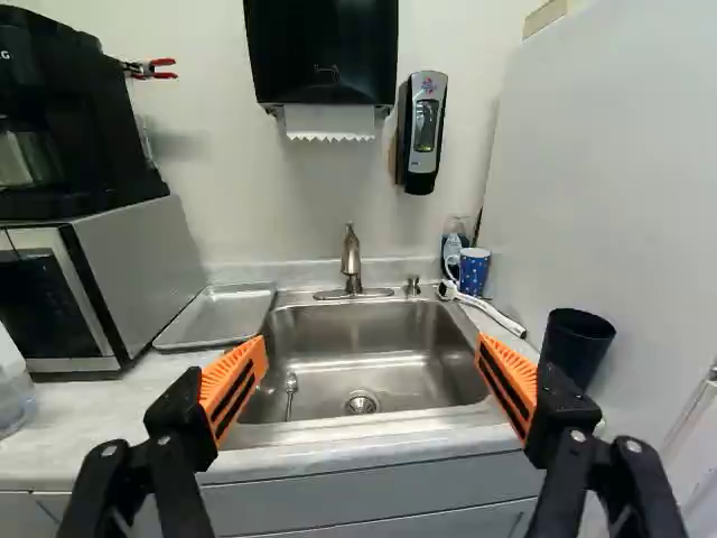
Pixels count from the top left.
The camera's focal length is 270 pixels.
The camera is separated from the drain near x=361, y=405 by 74.5 centimetres.
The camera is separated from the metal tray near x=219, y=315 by 76.0 centimetres.
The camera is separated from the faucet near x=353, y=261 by 61.9 centimetres.
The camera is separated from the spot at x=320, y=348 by 86.4 centimetres.
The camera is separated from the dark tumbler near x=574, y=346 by 39.9 centimetres.
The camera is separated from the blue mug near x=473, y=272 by 80.3 centimetres.
